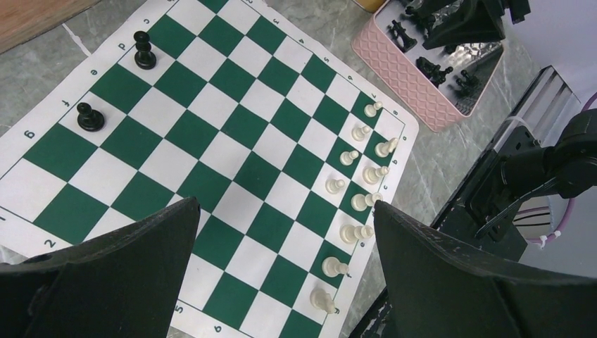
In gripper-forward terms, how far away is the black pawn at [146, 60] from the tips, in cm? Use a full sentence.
Measured along the approach axis, the fingertips are short of the black pawn at [146, 60] by 17.5 centimetres.
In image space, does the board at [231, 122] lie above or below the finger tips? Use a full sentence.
The board at [231, 122] appears above the finger tips in the photo.
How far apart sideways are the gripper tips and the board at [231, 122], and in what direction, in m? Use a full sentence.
For the fingers to line up with the board at [231, 122], the hand should shift 0.062 metres to the left.
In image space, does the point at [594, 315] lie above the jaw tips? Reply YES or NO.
NO.
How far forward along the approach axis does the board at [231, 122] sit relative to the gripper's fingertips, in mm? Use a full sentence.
Projected onto the approach axis, the distance from the fingertips to the board at [231, 122] comes to 150 millimetres.
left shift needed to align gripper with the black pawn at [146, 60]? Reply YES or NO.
YES.
